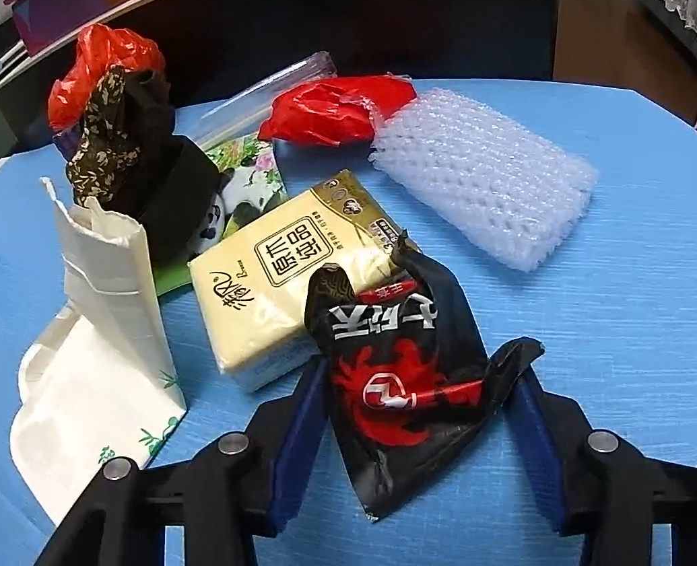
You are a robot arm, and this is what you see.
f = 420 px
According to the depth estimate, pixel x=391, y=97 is 18.4 centimeters from the camera.
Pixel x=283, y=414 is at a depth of 9.3 centimeters.
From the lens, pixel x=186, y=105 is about 28.9 centimeters away.
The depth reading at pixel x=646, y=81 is 69.6 centimeters.
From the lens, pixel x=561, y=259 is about 14.0 centimeters away.
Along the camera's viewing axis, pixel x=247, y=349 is 12.1 centimeters out.
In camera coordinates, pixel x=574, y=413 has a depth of 8.1 centimeters.
